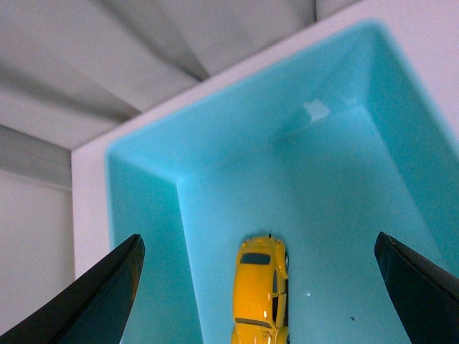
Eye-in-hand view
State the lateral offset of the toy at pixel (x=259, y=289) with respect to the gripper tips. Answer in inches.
0.6 right
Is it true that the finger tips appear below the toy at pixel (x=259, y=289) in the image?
no
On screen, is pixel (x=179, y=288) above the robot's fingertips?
no
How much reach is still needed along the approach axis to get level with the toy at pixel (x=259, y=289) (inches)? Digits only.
3.0
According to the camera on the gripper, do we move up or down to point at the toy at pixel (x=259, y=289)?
down
